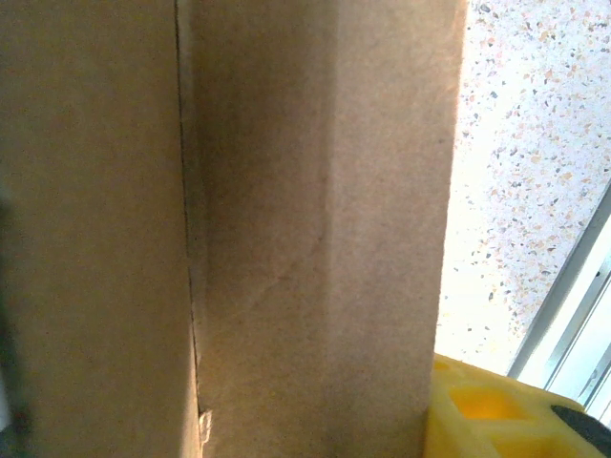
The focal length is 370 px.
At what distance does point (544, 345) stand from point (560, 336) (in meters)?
0.01

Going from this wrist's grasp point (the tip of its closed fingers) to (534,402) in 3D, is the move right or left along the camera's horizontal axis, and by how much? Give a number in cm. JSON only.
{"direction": "right", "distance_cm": 3.8}

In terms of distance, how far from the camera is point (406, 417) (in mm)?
63

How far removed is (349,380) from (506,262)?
182 mm

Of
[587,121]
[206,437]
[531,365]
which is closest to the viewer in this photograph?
[206,437]

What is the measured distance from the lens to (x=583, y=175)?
19.9cm

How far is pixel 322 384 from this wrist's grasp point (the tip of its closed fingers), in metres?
0.03

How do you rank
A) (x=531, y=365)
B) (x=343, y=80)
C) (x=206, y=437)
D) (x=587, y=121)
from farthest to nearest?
(x=531, y=365), (x=587, y=121), (x=206, y=437), (x=343, y=80)

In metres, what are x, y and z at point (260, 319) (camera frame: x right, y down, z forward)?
(-0.007, 0.015, 0.060)

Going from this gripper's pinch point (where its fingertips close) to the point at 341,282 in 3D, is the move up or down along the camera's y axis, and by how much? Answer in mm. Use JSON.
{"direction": "up", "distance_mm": 26}

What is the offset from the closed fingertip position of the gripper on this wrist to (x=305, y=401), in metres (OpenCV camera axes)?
(-0.001, -0.005, -0.031)

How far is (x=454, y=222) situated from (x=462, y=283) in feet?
0.12

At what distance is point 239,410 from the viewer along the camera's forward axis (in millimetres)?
65

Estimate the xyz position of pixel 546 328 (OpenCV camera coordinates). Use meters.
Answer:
(0.142, 0.059, 0.217)

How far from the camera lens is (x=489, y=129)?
193 mm

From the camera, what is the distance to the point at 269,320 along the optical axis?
0.196 ft

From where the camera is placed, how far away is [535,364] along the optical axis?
221mm

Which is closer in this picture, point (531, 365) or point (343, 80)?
point (343, 80)

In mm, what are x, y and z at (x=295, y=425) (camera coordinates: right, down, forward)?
(-2, 34, 64)

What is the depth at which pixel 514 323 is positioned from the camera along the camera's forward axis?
21.6 centimetres

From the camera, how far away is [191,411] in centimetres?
6.3

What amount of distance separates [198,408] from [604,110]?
236 millimetres

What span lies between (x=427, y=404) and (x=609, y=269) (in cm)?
21.3

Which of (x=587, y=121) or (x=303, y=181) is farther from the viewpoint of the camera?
(x=587, y=121)

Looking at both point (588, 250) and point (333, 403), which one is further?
point (588, 250)

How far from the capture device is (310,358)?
0.06 m
